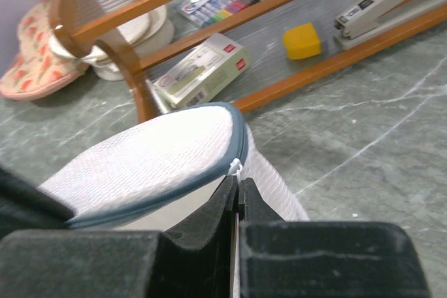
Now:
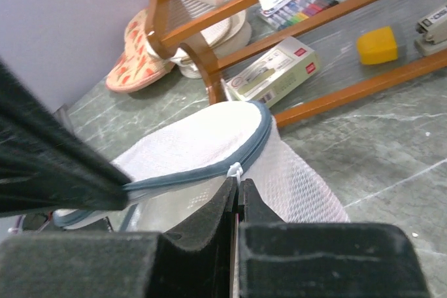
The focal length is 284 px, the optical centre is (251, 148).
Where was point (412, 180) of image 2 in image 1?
[346, 165]
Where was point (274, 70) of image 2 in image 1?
[204, 67]
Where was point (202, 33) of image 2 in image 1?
[120, 29]
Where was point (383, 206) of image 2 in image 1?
[324, 192]
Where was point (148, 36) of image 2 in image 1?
[55, 31]
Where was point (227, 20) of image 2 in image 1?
[147, 16]
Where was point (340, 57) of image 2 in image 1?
[267, 53]
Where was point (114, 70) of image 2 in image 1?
[8, 75]
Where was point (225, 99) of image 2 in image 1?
[154, 101]
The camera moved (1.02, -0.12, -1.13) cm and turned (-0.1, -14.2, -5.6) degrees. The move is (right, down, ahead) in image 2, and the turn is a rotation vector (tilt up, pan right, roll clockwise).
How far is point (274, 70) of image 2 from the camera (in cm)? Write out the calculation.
Same point in image 1: (204, 67)
Lens distortion: small
With the camera's turn undone = (204, 67) rotated by (0.1, 14.2, 5.6) degrees = (283, 66)
Disparity in x = 283 − 274 = 9 px, too small to triangulate
Estimated depth ≈ 36.2 cm
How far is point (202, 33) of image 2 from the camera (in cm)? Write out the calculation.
Same point in image 1: (120, 29)
Lens distortion: small
With the camera's turn undone = (120, 29) rotated by (0.1, 14.2, 5.6) degrees = (209, 29)
Disparity in x = 209 − 202 = 7 px, too small to triangulate
Estimated depth ≈ 48.7 cm
